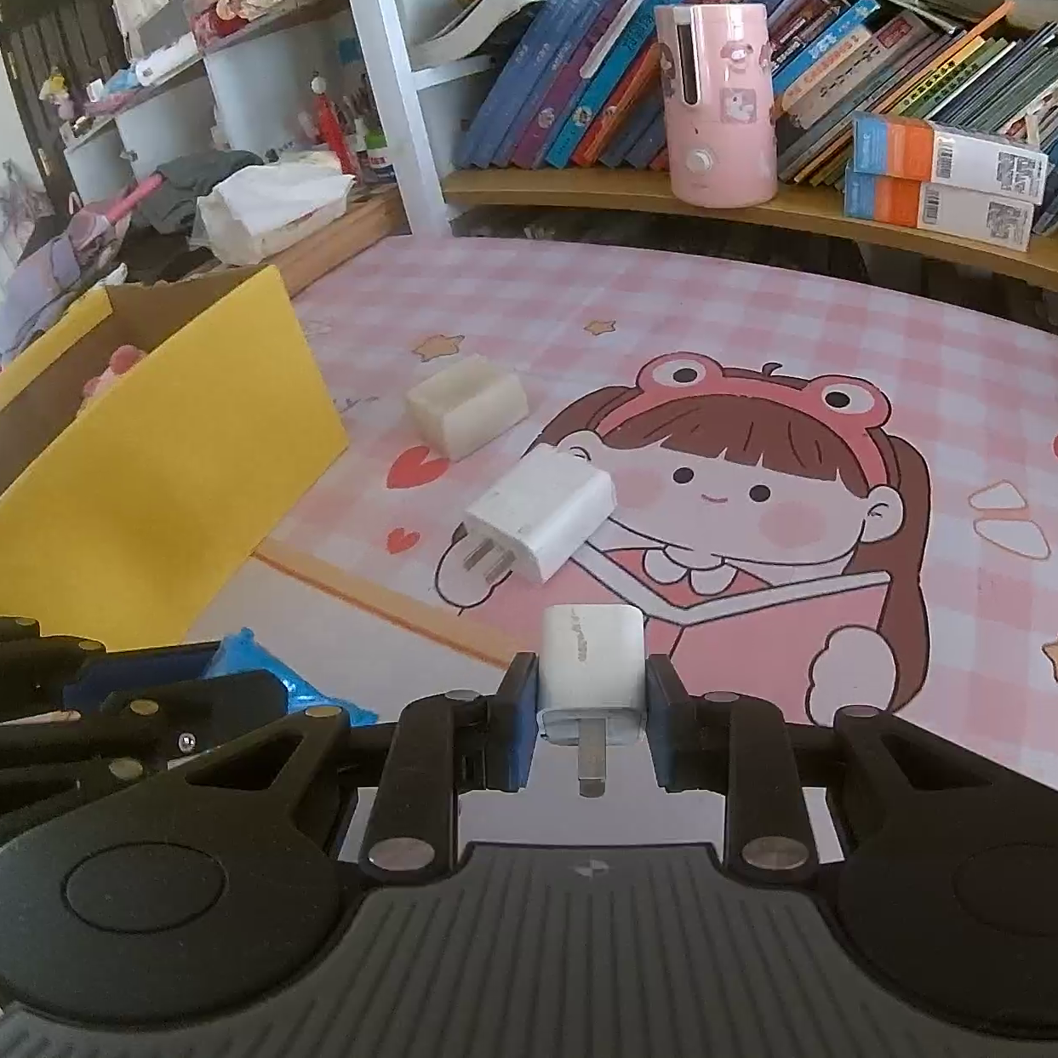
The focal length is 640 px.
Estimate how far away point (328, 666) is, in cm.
24.7
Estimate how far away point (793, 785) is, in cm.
6.9
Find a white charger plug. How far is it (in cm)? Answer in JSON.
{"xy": [554, 499], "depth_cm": 25.9}
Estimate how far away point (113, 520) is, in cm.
22.0
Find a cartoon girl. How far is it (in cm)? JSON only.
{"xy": [767, 529], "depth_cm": 26.8}
